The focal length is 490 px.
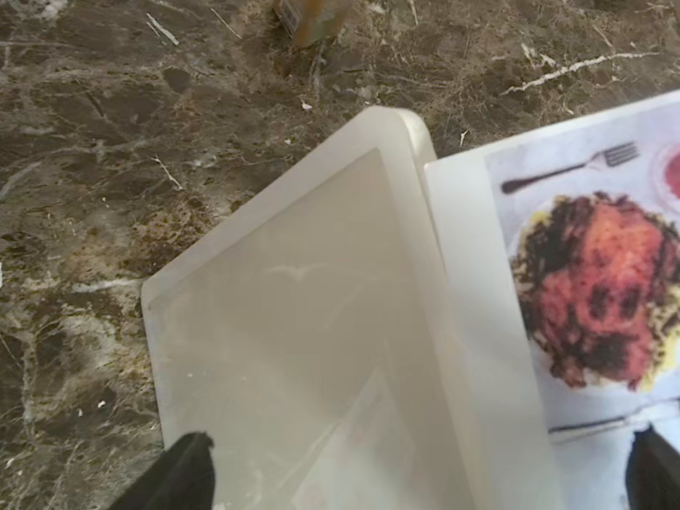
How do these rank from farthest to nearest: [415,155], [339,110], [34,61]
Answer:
[339,110], [34,61], [415,155]

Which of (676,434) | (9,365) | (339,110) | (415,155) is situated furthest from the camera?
(339,110)

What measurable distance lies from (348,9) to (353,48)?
0.135 feet

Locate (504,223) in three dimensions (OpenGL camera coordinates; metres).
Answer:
(0.040, 0.007, -0.113)

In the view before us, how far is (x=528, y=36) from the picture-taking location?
1.482 ft

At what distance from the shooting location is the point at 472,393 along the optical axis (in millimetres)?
119

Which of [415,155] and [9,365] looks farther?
[9,365]

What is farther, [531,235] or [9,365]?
[9,365]

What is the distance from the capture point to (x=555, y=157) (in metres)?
0.107

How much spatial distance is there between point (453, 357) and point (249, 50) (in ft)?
0.966

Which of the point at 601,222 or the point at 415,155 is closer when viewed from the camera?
the point at 601,222

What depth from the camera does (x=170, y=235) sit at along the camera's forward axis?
1.018 feet

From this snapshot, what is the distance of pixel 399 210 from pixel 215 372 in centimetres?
13.5

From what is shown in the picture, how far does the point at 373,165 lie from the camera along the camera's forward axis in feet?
0.437

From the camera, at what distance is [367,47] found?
38.4 centimetres

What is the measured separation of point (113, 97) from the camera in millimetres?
315

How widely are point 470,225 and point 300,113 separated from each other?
260 millimetres

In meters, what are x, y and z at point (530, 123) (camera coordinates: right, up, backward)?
(0.181, 0.116, -0.427)

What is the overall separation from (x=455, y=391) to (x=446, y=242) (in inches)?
1.36

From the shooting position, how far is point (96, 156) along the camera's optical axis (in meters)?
0.306

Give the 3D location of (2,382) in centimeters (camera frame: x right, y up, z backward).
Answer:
(-15.9, -5.5, -27.5)

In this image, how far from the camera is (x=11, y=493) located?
26.9 centimetres

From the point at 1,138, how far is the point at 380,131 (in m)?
0.255
